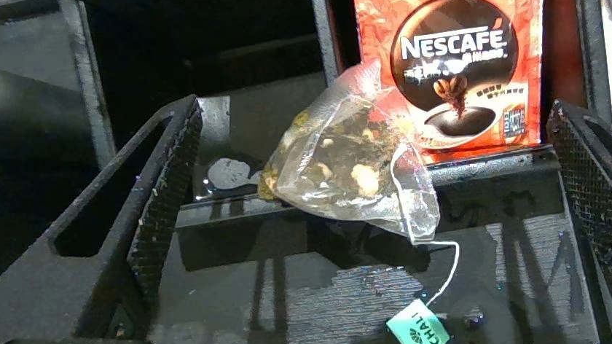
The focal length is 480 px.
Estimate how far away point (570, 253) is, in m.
0.19
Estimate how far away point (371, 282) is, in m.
0.20
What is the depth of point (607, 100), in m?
0.14
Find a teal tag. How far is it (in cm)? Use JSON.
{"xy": [417, 331], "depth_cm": 19.2}
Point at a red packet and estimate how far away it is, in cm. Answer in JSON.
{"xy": [453, 51], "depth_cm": 16.6}
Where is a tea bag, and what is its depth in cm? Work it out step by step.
Pixel: (352, 161)
Edge pixels: (344, 220), (382, 85)
Apparent size = √((382 - 344)² + (220 - 85)²) = 140 px
Real size ≈ 4.0 cm
Depth = focal length × real size / apparent size = 480 × 4.0 / 140 = 13.7 cm
